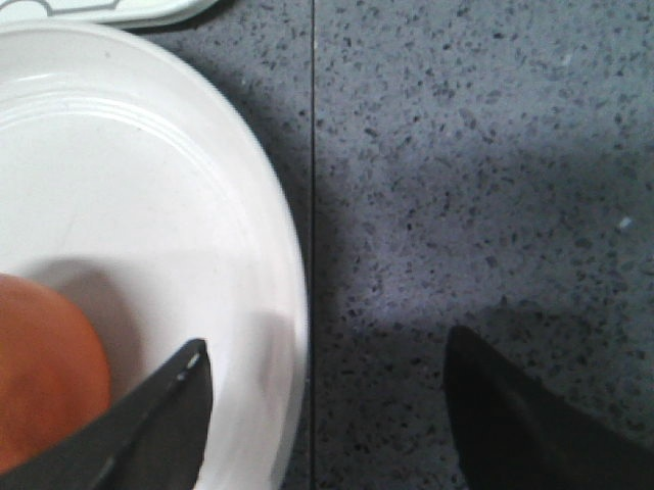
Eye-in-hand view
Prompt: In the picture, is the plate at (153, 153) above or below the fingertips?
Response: Above.

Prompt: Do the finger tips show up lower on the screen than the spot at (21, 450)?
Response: No.

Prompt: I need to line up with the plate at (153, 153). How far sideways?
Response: 2 in left.

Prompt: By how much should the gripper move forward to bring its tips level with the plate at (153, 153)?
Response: About 3 in.

